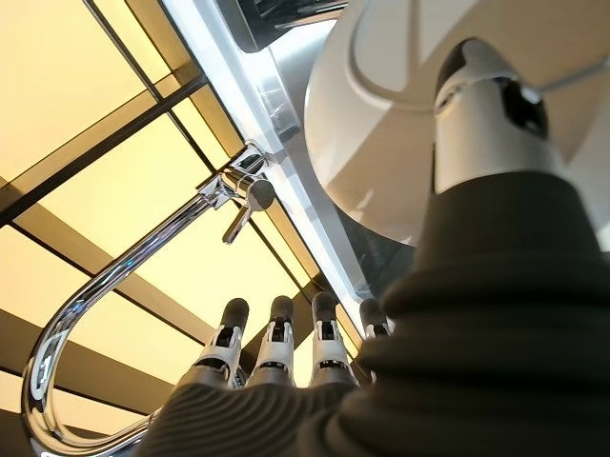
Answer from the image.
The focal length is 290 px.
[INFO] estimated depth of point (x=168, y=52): 0.359 metres
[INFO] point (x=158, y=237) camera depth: 0.338 metres
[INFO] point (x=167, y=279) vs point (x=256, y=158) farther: point (x=167, y=279)
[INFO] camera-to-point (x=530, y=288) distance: 0.042 metres
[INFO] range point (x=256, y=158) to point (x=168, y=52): 0.171 metres
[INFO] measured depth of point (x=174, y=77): 0.378 metres
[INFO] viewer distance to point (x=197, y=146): 0.434 metres
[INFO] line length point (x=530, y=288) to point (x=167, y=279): 0.565 metres
